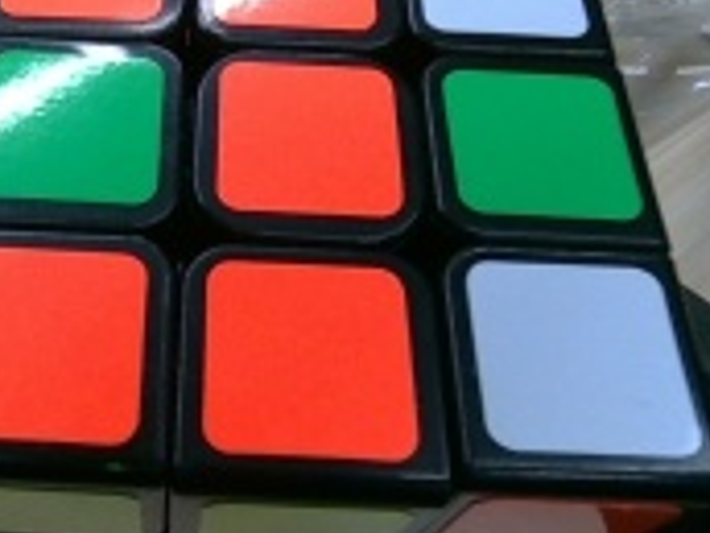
Input: From where the camera is, is the surface at (291,35) the more distant one compared to the surface at (695,171)?
Output: no
